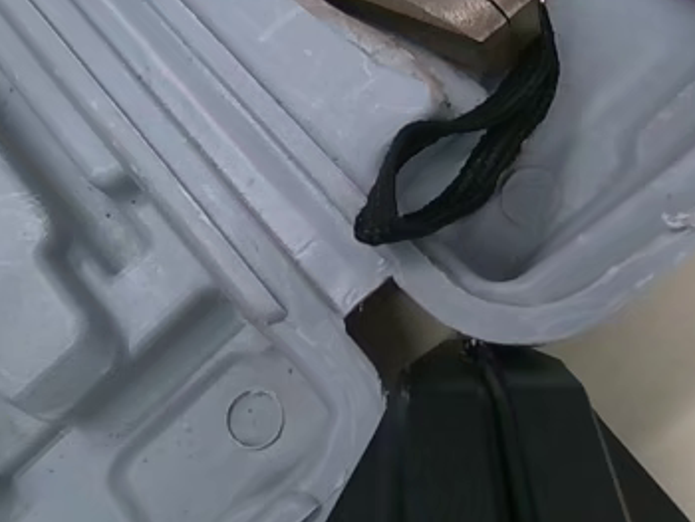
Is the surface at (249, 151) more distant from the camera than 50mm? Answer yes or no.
yes
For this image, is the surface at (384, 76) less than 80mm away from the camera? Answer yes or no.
no
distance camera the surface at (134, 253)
It's 106mm away.
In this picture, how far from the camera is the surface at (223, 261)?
Its depth is about 98mm.
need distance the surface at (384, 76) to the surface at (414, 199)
Best guess: 17mm.
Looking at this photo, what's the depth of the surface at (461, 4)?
Approximately 99mm.
